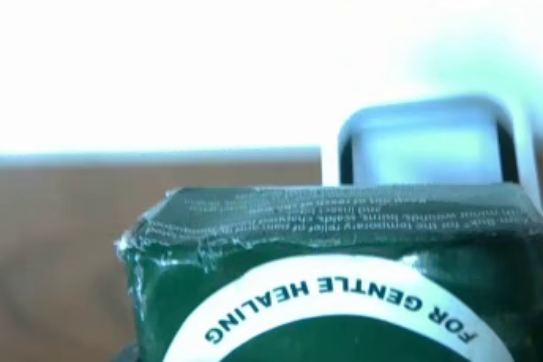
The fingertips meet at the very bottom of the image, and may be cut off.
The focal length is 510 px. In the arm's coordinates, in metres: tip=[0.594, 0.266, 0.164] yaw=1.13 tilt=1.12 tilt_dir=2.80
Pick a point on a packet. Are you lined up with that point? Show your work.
Packet: pixel (348, 312)
Where the gripper would land if lowered straight down: (330, 361)
Error right in the image: about 0.009 m
Error up in the image: about -0.005 m, after correcting for the viewing angle (in raw pixels, the point is above the landing spot)
Image right, in the arm's axes = (cos(yaw), sin(yaw)) = (cos(1.13), sin(1.13)) = (0.427, 0.904)
Image up, in the arm's axes = (-sin(yaw), cos(yaw)) = (-0.904, 0.427)
Move = error right * image right + error up * image up = 0.009 * (0.427, 0.904) + (-0.005) * (-0.904, 0.427) = (0.008, 0.006) m
Target = tip + move = (0.594, 0.266) + (0.008, 0.006) = (0.602, 0.272) m
Distance to move = sqrt(0.008^2 + 0.006^2) = 0.010 m
Lined up (within 0.02 m)? 0.010 < 0.02, so yes
